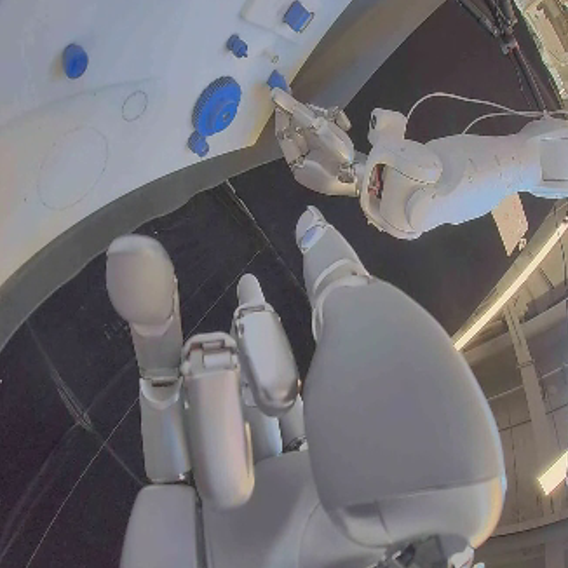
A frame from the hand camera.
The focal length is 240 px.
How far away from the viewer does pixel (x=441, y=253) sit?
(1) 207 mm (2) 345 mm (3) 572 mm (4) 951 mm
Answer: (4)
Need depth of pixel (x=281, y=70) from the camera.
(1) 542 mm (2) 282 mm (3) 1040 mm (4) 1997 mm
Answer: (2)
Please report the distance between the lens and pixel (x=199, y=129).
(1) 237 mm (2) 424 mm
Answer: (1)
